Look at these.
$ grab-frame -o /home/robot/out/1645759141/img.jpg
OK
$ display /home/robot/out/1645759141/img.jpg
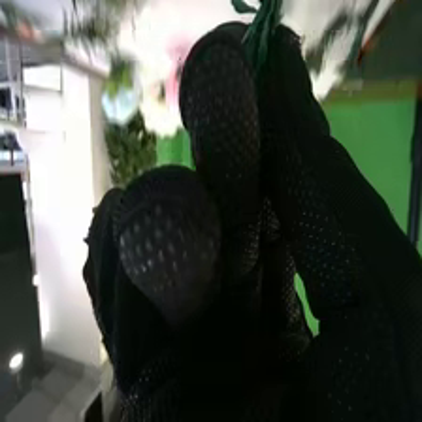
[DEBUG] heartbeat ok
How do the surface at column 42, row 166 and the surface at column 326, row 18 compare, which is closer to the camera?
the surface at column 326, row 18
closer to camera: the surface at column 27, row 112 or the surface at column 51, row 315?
the surface at column 27, row 112
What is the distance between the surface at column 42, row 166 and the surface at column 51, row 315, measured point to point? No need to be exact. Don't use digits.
one hundred twenty-three centimetres
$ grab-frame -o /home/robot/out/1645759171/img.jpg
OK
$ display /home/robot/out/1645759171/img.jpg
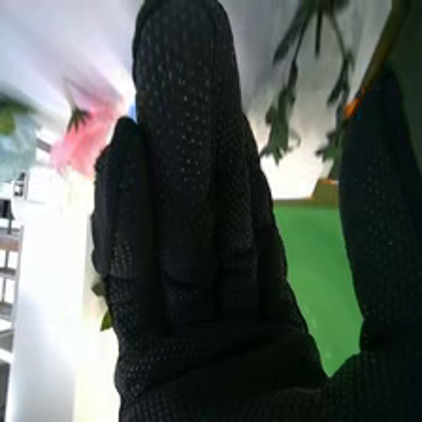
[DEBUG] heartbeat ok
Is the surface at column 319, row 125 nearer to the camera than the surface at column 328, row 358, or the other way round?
the surface at column 319, row 125
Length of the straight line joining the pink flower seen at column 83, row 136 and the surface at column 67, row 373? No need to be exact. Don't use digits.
three hundred thirty centimetres
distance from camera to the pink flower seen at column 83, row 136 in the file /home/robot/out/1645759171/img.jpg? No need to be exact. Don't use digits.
fourteen centimetres
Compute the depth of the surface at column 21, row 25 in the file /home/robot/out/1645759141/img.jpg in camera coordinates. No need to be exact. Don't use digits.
eighteen centimetres
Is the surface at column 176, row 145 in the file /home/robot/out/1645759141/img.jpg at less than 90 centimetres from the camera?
nope
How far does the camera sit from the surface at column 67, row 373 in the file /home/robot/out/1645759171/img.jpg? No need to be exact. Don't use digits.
two hundred sixty-six centimetres
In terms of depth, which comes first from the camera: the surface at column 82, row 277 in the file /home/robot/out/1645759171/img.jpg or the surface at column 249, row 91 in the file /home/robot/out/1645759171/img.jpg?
the surface at column 249, row 91 in the file /home/robot/out/1645759171/img.jpg
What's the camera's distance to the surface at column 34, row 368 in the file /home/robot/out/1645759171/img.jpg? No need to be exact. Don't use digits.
two hundred seventy-five centimetres
